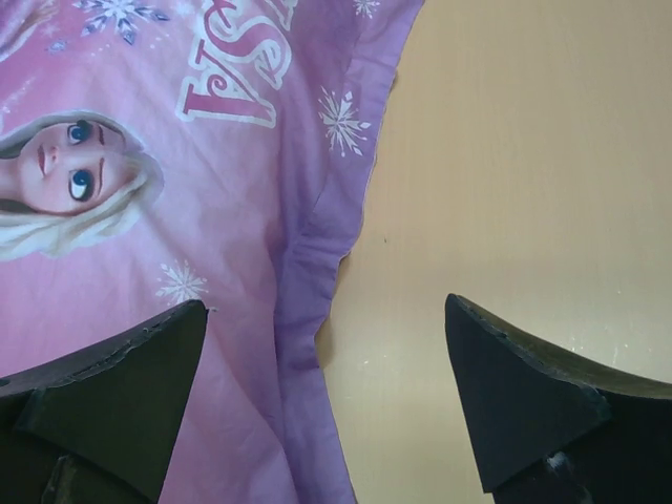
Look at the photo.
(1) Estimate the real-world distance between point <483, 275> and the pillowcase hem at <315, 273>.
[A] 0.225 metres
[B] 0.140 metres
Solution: [B]
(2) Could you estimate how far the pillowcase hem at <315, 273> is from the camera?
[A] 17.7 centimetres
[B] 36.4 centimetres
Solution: [B]
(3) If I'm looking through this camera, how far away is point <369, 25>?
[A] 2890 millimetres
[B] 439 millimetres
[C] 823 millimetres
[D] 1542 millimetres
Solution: [B]
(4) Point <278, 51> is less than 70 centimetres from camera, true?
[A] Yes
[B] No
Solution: [A]
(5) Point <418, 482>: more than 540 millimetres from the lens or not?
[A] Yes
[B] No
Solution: [B]
